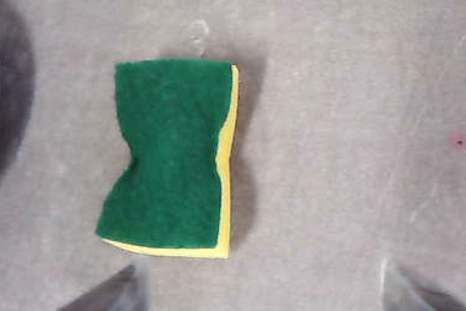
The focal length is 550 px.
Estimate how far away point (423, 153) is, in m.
0.29
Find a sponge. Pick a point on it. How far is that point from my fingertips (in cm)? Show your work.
Where the fingertips would meet: pixel (267, 273), depth ≈ 13.4 cm
Sponge: pixel (166, 206), depth ≈ 27.6 cm
Forward = object depth - fingertip depth = 27.6 - 13.4 = 14.2 cm
Right of the fingertips ≈ -5.0 cm
Down from the fingertips ≈ -0.6 cm
Distance = √(forward² + right² + down²) = √(14.2² + (-5.0)² + (-0.6)²) = 15.1 cm
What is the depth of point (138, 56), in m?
0.34
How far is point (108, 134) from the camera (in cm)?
33.3
